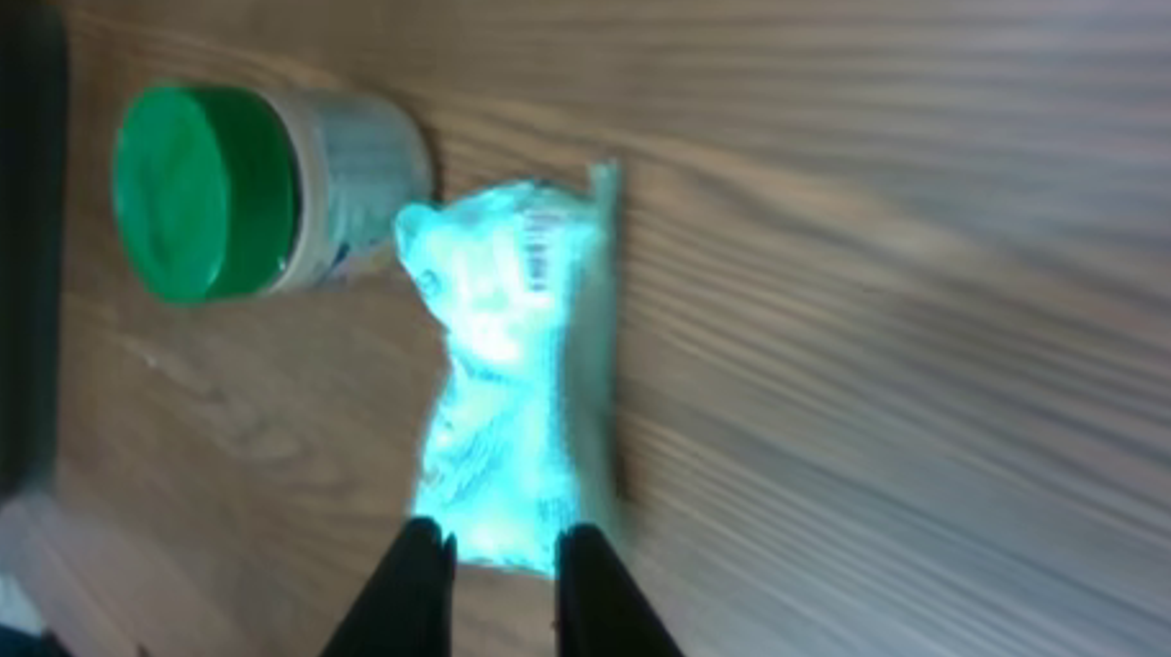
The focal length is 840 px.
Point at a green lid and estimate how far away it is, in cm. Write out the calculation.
Pixel: (206, 180)
Edge pixels: (206, 88), (206, 298)
Apparent size = 298 - 88 = 210 px
True size ≈ 6.0 cm
Distance from the camera = focal length × true size / apparent size = 840 × 6.0 / 210 = 24.0 cm
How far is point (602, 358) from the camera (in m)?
0.253
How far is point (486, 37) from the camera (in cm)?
27.3
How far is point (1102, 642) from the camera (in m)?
0.183
